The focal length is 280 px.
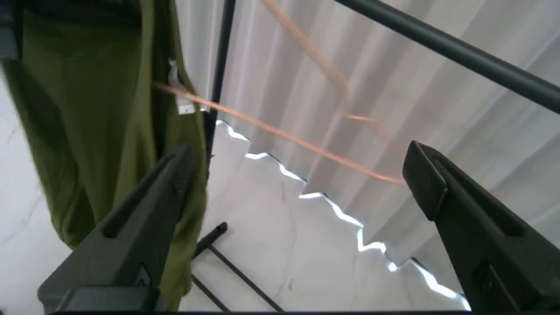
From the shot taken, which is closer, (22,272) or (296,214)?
(22,272)

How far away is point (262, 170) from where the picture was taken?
1.658 meters

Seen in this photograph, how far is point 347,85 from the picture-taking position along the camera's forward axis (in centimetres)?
121.6

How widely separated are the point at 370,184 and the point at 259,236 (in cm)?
58.8

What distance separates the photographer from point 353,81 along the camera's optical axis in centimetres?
118.5

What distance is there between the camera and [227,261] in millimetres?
1213

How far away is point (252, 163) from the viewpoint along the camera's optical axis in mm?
1677

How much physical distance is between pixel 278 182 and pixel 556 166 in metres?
1.158

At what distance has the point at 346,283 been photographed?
128.9 centimetres

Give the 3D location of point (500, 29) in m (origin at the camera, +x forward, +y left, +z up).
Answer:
(0.818, -0.657, 0.375)

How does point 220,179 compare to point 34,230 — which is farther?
point 220,179

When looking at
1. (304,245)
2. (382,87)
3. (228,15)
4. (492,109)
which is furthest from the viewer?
(304,245)

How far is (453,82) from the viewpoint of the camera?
3.168ft

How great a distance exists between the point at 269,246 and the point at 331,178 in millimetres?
473

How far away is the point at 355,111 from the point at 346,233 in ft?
2.133

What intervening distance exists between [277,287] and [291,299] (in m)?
0.075

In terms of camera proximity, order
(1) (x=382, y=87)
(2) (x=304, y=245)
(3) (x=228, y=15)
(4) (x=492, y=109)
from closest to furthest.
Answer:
(3) (x=228, y=15) → (4) (x=492, y=109) → (1) (x=382, y=87) → (2) (x=304, y=245)

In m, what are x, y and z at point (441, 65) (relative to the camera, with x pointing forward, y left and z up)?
(0.964, -0.567, 0.315)

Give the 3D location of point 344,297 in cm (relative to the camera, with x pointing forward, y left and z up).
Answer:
(123.9, -29.7, -62.0)

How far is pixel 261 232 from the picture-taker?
53.84 inches

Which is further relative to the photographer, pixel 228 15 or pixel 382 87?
pixel 382 87

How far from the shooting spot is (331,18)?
3.645ft

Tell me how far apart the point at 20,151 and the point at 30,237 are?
49.8cm
